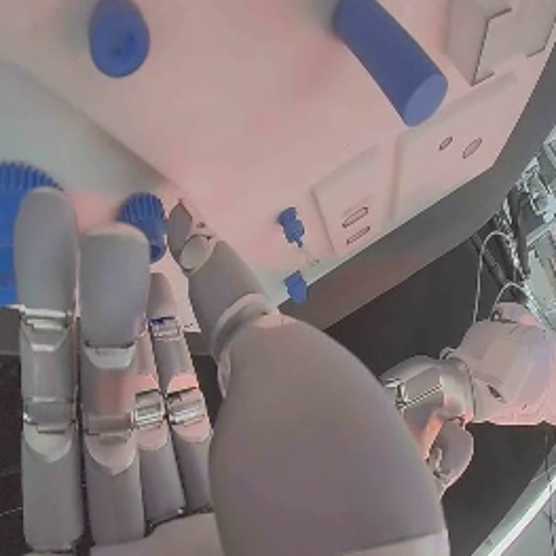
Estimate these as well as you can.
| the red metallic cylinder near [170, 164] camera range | not found |
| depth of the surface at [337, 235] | 24.7 centimeters |
